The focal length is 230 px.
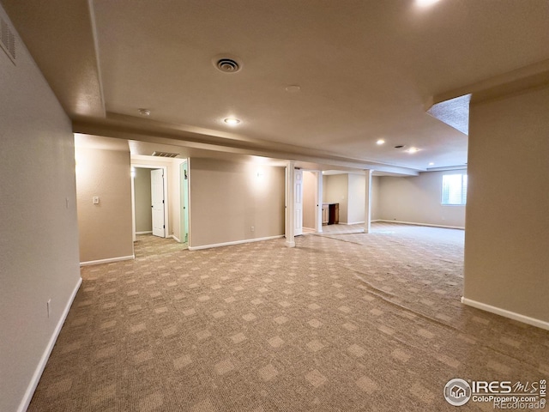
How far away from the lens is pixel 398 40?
1668 millimetres

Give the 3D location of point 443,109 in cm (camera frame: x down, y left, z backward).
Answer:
(-113, -197, -275)

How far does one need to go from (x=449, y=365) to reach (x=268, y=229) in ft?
17.1

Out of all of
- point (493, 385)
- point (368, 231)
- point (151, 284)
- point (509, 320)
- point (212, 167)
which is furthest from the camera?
point (368, 231)

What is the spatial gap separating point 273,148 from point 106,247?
377cm

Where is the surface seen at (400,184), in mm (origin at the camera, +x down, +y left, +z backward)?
(-942, -5630, -10516)

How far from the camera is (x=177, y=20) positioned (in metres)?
1.48

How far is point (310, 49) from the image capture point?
5.80 feet

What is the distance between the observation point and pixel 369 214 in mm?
7902

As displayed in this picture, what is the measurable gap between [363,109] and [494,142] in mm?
1426

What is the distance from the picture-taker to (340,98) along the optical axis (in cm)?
265

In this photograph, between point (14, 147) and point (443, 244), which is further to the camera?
point (443, 244)

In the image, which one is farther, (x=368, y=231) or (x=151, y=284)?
(x=368, y=231)

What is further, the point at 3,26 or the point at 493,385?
the point at 493,385

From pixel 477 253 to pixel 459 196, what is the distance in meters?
7.89

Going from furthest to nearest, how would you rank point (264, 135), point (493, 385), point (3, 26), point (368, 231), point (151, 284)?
point (368, 231) > point (264, 135) > point (151, 284) > point (493, 385) > point (3, 26)

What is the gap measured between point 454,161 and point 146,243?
947 centimetres

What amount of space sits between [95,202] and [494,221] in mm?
5873

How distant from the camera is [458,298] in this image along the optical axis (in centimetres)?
289

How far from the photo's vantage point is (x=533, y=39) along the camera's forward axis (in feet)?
5.43

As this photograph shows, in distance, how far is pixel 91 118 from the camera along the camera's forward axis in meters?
3.09

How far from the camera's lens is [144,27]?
5.03ft

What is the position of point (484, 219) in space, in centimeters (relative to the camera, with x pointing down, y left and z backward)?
(15, -233, -261)
